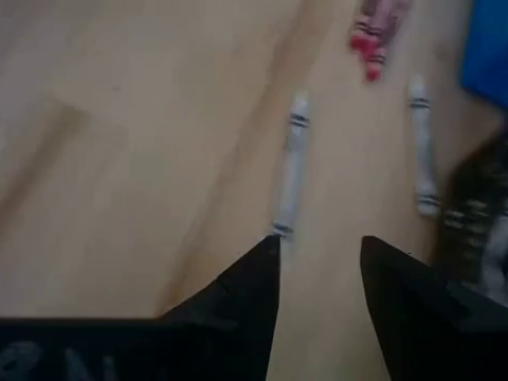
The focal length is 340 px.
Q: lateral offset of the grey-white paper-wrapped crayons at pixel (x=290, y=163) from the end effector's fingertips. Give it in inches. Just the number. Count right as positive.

-0.4

